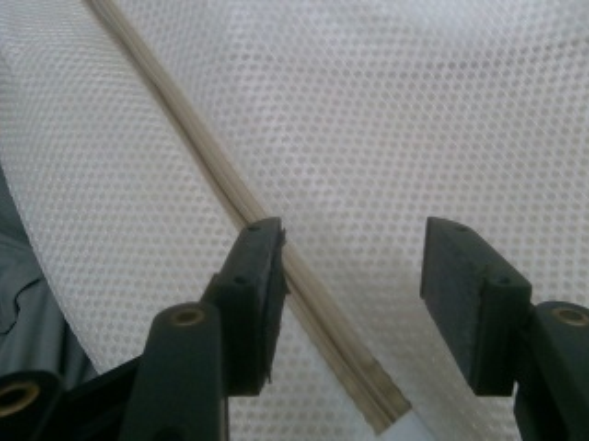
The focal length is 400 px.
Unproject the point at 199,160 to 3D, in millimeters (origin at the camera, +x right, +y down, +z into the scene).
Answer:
(-41, -26, 175)

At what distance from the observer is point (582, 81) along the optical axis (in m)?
0.150

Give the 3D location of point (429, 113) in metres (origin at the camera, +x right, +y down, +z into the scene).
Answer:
(0.059, -0.047, 0.171)

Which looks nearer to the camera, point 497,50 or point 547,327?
point 547,327

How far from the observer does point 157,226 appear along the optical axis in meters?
0.160

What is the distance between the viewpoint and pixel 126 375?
62 mm

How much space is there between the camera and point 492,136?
162mm

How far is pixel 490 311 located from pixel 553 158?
4.42 inches

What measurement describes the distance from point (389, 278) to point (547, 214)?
0.208ft

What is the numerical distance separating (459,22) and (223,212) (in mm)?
132

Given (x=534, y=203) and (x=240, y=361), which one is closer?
(x=240, y=361)

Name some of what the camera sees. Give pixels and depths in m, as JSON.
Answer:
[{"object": "zipper tape", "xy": [313, 294], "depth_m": 0.140}]

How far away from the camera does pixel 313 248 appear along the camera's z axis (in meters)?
0.150

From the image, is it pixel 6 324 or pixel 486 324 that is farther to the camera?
pixel 6 324

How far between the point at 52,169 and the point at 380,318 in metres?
0.152

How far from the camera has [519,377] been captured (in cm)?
6.8

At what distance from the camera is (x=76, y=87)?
0.628 ft

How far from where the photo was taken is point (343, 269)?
143 mm
